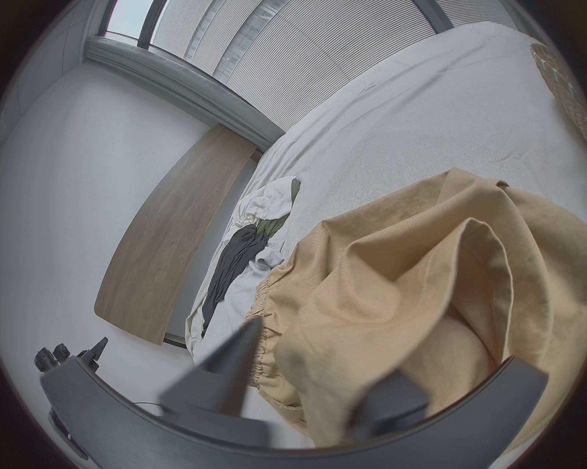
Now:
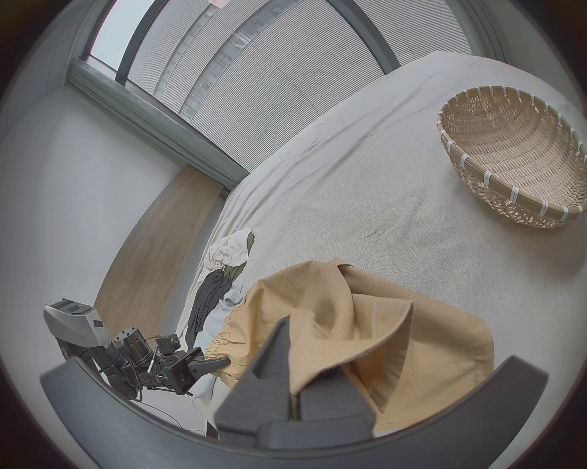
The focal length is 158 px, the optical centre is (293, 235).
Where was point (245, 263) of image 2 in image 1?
[288, 214]
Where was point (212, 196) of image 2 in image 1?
[244, 156]
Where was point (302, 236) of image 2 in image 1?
[387, 165]
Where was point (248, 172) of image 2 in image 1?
[284, 131]
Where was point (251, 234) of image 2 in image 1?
[296, 180]
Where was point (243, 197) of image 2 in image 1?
[280, 152]
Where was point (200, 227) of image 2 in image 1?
[230, 188]
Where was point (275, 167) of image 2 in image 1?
[322, 115]
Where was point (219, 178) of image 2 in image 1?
[252, 137]
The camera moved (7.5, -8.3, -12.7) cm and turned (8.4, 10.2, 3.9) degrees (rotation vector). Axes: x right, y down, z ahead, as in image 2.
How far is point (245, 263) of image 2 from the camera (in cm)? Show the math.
Match in image 1: (288, 214)
Lens distortion: small
With the camera's turn undone = (288, 214) rotated by (-8.4, -10.2, -3.9) degrees = (259, 238)
Disparity in y = 238 − 263 = -25 px
Pixels from centre = 238 − 235 = 3 px
Depth = (focal length × move down − pixels from centre × move ahead) / disparity = (158 × (-8.3) − 3 × (-12.7)) / (-25) = (-1311.4 − (-38.1)) / (-25) = -1273.3 / (-25) = 50.9 cm
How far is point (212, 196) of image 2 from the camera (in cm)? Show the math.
Match in image 1: (244, 156)
Lens distortion: too large to triangulate
Depth by eye ≈ 123.5 cm
